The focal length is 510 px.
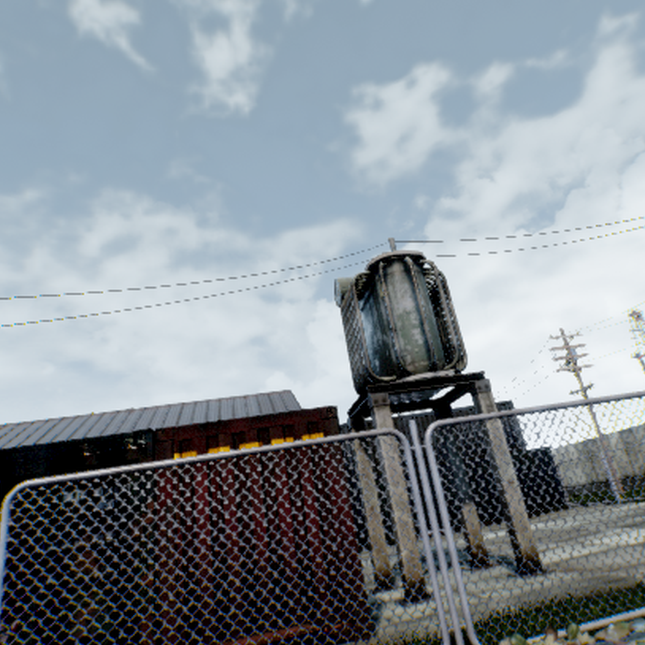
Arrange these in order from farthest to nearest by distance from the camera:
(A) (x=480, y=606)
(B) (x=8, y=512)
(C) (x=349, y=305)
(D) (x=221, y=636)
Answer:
(C) (x=349, y=305)
(A) (x=480, y=606)
(D) (x=221, y=636)
(B) (x=8, y=512)

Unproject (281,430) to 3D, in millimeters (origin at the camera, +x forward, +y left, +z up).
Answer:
(7541, 568, -1596)

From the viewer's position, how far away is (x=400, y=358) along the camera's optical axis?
9.94 m

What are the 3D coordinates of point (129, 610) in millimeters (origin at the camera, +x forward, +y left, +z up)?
(6495, 2317, -3521)

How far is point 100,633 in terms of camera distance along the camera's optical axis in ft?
20.9

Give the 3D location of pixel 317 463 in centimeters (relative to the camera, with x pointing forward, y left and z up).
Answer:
(746, 4, -206)

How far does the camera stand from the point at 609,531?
12.8 m

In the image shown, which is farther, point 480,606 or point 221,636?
point 480,606

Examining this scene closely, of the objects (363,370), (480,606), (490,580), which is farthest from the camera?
(363,370)

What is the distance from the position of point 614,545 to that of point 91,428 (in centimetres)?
5383

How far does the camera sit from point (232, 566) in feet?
22.3

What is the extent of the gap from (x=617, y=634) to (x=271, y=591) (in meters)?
4.01

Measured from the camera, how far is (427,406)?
1210cm

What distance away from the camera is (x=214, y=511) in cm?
705

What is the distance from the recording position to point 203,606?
6.61 meters

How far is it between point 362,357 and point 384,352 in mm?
535

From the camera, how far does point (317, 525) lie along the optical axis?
712 centimetres

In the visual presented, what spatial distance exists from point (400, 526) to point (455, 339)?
372 cm

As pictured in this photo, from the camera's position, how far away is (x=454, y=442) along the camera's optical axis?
38.4 ft

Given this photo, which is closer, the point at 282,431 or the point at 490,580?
the point at 282,431

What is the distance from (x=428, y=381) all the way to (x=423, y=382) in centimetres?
11

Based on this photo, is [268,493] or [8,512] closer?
[8,512]

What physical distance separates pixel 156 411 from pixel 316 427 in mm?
56264
